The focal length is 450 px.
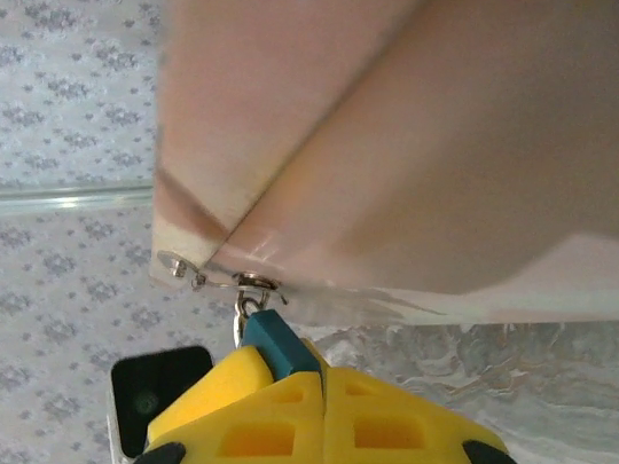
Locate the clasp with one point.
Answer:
[250, 283]

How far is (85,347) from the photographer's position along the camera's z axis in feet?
2.32

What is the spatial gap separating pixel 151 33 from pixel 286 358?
1.717 feet

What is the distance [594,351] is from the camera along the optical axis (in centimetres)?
16.6

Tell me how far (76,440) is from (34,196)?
0.40m

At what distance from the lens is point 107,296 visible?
74.7 cm

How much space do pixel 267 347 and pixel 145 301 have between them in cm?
70.8

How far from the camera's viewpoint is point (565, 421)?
18.2 centimetres

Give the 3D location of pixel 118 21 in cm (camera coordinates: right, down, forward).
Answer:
(-21.3, -23.5, 49.5)

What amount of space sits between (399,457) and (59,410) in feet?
2.45

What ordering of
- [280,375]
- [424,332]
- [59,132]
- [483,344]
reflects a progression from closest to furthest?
1. [280,375]
2. [483,344]
3. [424,332]
4. [59,132]

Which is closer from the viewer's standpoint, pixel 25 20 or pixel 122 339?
pixel 25 20

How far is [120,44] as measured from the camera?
527mm

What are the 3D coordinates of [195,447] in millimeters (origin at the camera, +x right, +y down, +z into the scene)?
(-16, 31, 64)

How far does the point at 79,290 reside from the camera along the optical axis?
2.425 feet

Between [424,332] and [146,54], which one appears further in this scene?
[146,54]

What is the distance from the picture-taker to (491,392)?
0.22 meters

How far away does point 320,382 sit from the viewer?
86 mm
